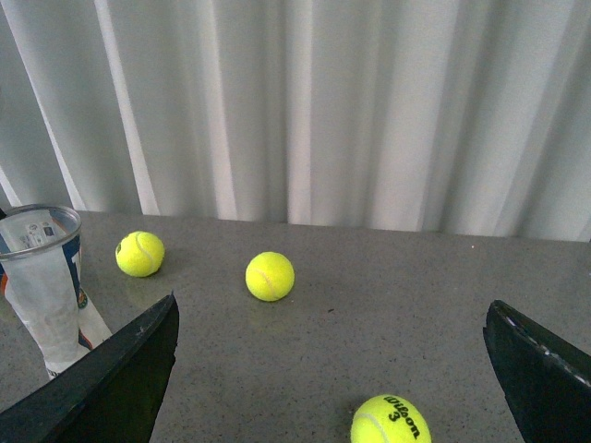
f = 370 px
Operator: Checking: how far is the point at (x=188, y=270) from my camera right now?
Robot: 58.7 cm
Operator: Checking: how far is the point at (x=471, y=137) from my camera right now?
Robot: 63.7 cm
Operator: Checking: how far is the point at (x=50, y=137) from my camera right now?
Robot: 65.7 cm
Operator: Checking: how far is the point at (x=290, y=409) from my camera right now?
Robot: 38.1 cm
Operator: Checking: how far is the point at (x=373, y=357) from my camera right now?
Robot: 44.0 cm
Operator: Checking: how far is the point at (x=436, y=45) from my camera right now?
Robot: 53.9 cm
